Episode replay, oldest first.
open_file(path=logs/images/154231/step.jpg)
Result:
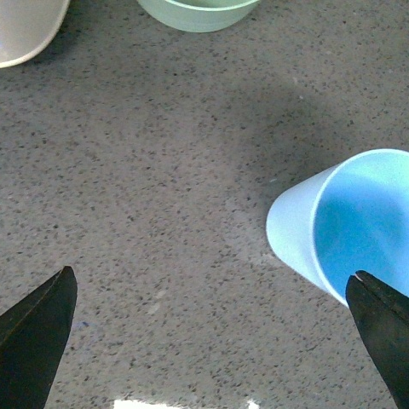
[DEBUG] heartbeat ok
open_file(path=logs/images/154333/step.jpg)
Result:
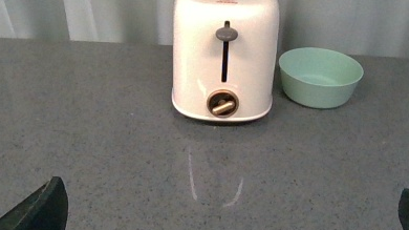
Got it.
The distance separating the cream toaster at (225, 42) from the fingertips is 15.2 inches.
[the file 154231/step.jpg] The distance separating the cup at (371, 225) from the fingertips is 6.0 inches.
